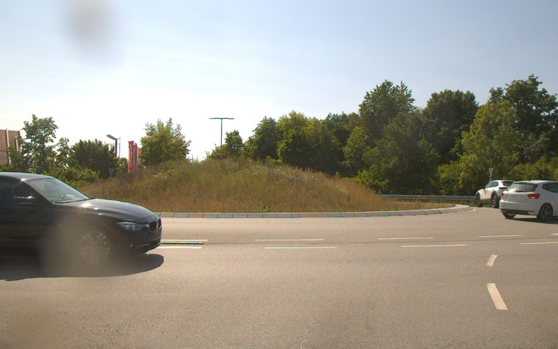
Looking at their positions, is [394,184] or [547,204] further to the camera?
[394,184]

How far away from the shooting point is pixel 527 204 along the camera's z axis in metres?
18.5

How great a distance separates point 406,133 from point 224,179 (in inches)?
1291

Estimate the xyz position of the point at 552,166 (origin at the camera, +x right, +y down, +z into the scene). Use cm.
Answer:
(2428, -65, 4655)

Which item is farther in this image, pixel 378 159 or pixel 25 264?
pixel 378 159

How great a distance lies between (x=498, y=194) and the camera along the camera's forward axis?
63.9 ft

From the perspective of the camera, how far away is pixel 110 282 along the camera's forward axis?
24.5 ft

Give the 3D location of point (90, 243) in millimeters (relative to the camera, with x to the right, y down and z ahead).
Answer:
(-2929, 1019, 8200)

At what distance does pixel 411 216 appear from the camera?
18.9 metres

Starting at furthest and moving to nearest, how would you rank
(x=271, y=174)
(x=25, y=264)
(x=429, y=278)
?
(x=271, y=174) → (x=25, y=264) → (x=429, y=278)

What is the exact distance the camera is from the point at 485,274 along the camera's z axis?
26.3ft

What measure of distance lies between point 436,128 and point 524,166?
65.4 ft

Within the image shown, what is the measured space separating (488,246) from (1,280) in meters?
9.06

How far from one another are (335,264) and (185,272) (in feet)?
8.10

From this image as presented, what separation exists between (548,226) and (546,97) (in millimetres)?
53073

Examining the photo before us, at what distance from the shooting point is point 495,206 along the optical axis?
19547 millimetres

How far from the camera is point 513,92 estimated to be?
6310cm

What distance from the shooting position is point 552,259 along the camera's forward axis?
9.47 m

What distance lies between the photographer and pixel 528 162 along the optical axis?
158 ft

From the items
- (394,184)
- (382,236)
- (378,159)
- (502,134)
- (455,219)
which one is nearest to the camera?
(382,236)

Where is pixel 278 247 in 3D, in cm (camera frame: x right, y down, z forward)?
(-1, 140, 1061)

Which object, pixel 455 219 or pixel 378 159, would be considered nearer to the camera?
pixel 455 219

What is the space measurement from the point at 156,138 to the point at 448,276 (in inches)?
2826
